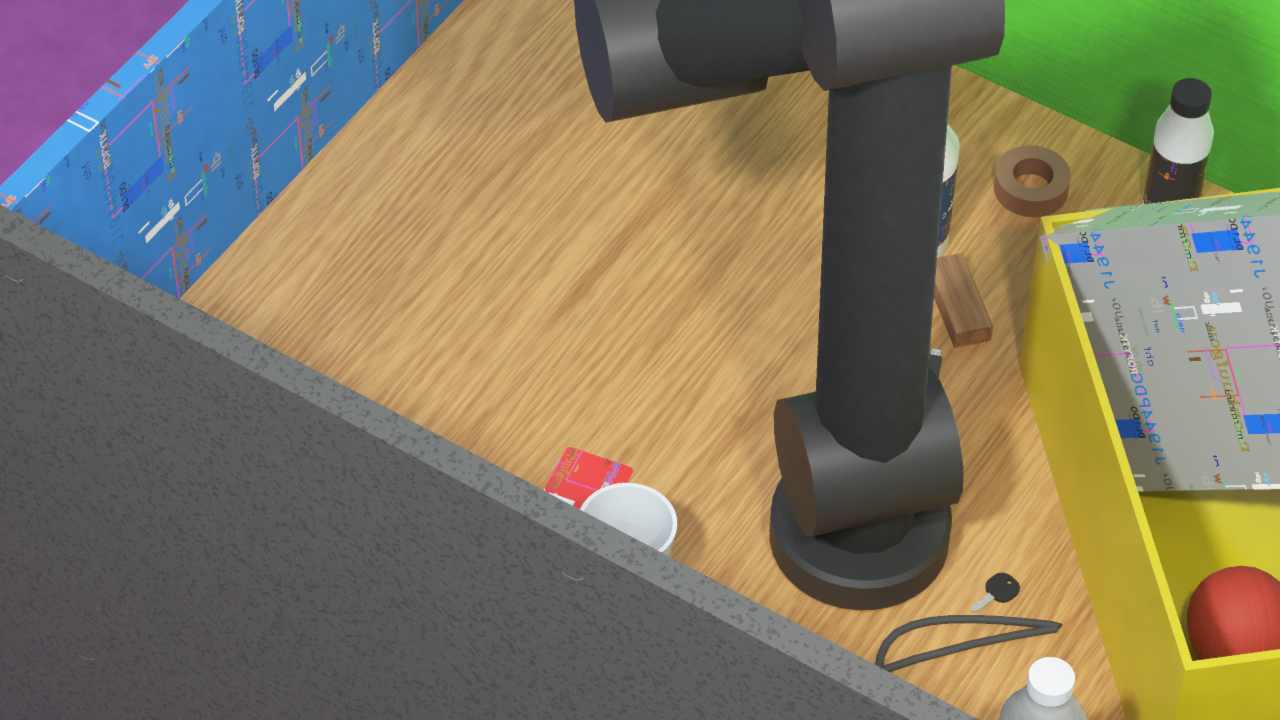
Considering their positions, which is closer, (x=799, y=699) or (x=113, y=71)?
(x=799, y=699)

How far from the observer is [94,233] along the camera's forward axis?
8.581ft

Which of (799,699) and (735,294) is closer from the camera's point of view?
(799,699)

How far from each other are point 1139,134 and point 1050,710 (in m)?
0.860

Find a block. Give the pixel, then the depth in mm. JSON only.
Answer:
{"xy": [960, 302], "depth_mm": 2760}

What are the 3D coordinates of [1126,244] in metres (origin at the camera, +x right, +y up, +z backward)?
(0.343, 0.081, -2.549)

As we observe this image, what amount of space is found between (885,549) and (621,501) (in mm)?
193

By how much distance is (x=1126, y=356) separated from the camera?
258.9 cm

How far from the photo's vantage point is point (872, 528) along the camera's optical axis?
256.5 centimetres

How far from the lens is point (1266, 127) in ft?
9.838

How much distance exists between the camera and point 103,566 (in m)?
2.324

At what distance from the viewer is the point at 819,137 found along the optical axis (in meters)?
2.890

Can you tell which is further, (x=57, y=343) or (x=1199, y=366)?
(x=1199, y=366)

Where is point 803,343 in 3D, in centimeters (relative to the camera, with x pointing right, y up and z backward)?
(12.5, 1.3, -275.6)

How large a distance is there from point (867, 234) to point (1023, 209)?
513mm

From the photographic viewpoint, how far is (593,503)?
8.416 ft

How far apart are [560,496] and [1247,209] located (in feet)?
1.794

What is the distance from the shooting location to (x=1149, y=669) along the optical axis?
2.460 m
